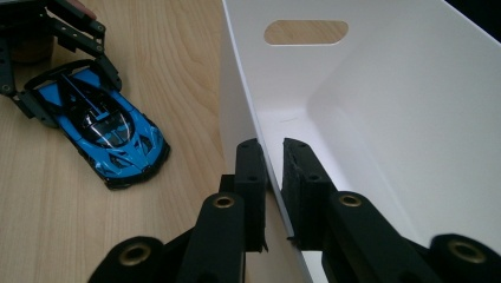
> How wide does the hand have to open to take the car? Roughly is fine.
63 mm
